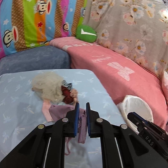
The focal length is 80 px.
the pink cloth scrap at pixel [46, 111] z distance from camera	259 mm
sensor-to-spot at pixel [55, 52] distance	727 mm
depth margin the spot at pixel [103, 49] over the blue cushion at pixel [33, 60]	435 mm
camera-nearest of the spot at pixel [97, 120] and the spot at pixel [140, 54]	the spot at pixel [97, 120]
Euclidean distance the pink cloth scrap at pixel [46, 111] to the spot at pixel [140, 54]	1148 mm
